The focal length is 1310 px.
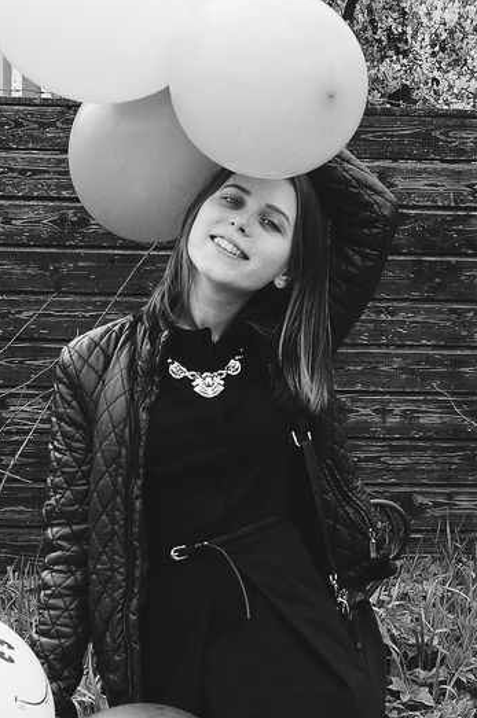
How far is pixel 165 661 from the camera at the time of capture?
201 cm

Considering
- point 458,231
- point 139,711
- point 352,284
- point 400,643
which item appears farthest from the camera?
point 458,231

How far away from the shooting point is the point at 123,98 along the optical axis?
1.93 meters

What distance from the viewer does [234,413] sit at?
2013mm

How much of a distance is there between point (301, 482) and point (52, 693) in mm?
505

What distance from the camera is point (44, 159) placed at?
4.54 metres

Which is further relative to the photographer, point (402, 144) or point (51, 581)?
point (402, 144)

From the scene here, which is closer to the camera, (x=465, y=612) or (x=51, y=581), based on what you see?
(x=51, y=581)

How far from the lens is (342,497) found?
211 centimetres

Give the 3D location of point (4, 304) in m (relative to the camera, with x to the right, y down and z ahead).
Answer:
(-0.78, -0.18, 4.55)

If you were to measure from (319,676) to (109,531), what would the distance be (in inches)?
15.3

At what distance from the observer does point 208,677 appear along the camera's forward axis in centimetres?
198

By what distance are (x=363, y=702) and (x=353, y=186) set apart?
32.4 inches

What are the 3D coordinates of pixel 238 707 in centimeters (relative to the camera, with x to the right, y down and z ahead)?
(0, 52, 195)

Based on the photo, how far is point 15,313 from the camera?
4.53 metres

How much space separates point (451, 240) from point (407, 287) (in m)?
0.22

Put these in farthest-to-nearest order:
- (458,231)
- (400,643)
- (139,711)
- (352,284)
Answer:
(458,231) → (400,643) → (352,284) → (139,711)

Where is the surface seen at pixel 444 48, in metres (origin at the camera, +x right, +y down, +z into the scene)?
(1.76, -2.65, 11.19)

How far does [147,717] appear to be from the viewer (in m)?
1.82

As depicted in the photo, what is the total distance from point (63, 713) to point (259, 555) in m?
0.43

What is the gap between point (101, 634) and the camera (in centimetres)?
201

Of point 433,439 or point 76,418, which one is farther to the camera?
point 433,439

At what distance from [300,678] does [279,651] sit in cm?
5
